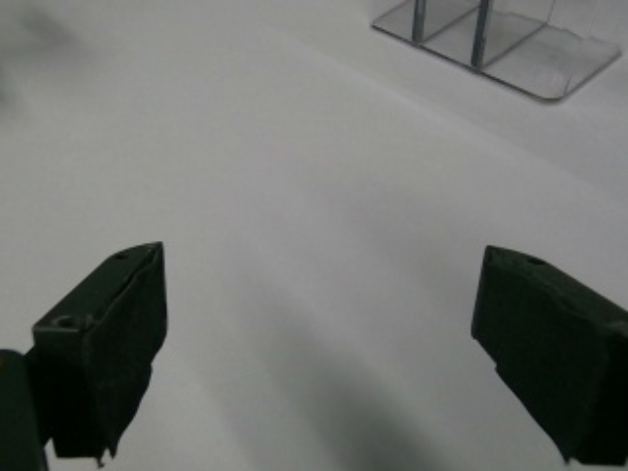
Q1. Which lies at the greater depth: point 136,203 or point 195,297?
A1. point 136,203

Q2. Check if the holder at pixel 540,59 is closer to camera than point 556,356. True or false?
A2. false

Q3. Point 552,140 — depth in cm?
A3. 19.9

Q4. Need to know the nearer one: point 320,393 or point 373,154.
A4. point 320,393

